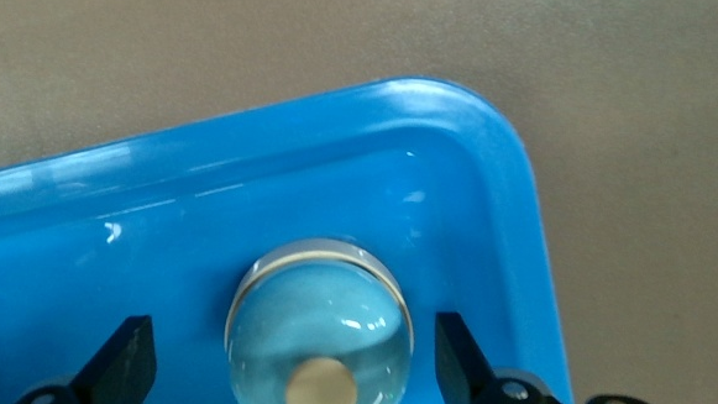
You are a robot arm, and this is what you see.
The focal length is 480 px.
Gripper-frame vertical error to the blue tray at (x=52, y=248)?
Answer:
up 0.9 inches
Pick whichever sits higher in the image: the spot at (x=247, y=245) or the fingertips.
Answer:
the spot at (x=247, y=245)
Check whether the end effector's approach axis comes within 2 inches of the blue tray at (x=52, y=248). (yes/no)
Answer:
no
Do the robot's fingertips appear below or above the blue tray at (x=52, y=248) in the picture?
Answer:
below
